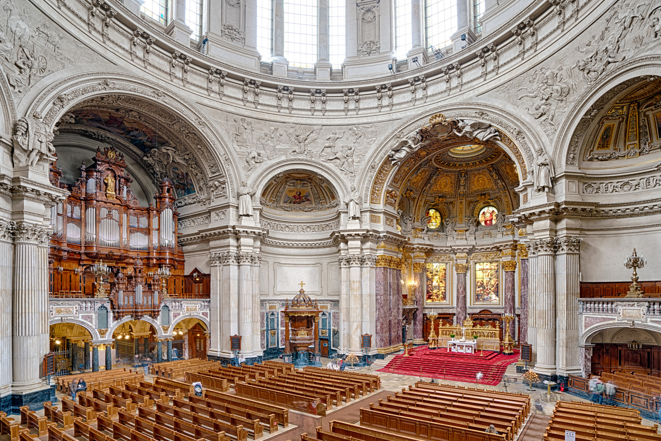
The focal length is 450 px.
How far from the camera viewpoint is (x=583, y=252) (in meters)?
20.2

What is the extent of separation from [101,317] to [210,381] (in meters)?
6.84

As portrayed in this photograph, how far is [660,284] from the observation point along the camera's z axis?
59.1 feet

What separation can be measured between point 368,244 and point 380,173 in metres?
4.58

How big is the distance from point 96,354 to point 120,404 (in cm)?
771

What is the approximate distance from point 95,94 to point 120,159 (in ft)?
20.7

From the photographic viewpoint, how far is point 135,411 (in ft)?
51.1

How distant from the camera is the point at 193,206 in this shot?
1151 inches

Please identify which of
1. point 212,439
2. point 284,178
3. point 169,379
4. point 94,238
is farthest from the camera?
point 284,178

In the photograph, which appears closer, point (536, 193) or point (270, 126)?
point (536, 193)

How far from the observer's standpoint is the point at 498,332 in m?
28.1

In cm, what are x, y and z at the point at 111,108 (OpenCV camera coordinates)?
(-1184, -606, 2457)

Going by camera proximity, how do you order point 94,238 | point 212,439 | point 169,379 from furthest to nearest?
point 94,238
point 169,379
point 212,439

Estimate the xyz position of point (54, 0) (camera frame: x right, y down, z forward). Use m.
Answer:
(-11.66, -9.34, 19.28)

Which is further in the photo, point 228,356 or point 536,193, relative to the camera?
point 228,356

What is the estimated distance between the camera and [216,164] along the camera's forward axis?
26.9 metres

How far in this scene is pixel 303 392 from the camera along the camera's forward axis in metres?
17.6

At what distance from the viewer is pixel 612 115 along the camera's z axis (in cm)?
1965

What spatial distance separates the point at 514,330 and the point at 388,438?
21112 millimetres

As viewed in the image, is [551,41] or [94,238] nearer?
[551,41]

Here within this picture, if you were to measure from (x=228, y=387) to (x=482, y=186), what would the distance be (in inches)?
883

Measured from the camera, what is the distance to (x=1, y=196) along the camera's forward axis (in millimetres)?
17118

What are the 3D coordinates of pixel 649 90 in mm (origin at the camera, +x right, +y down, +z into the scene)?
(13317, -5434, 18241)
